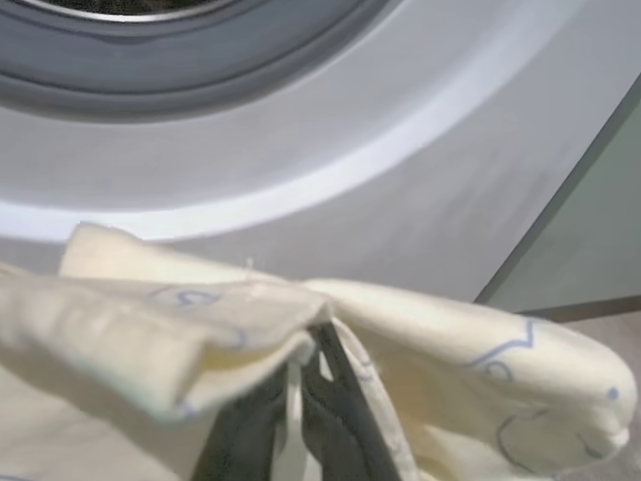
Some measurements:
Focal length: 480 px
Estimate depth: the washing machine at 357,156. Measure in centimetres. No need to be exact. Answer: 30 cm
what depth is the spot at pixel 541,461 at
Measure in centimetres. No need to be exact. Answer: 12 cm
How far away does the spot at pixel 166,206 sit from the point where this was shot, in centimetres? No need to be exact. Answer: 30 cm
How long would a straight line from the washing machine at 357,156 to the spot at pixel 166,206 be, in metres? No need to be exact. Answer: 0.12 m
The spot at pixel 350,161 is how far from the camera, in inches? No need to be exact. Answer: 12 in
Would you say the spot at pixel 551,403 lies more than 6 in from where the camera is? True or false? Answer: False
